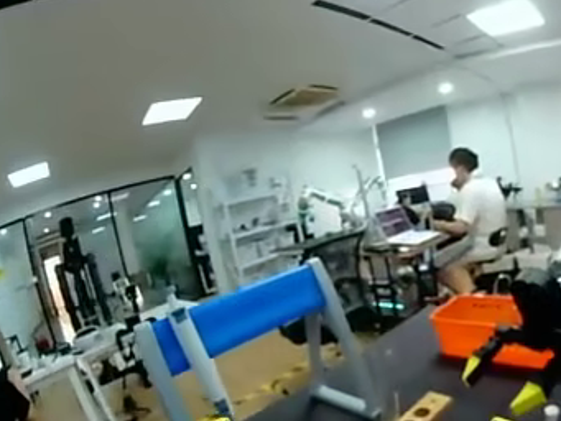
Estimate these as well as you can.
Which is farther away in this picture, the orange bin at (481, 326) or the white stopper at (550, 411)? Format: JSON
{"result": "orange bin"}
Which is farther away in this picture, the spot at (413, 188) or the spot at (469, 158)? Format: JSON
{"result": "spot at (413, 188)"}
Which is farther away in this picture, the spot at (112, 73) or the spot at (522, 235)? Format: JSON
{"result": "spot at (522, 235)"}
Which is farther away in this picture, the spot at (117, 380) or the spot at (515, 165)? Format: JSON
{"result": "spot at (515, 165)"}
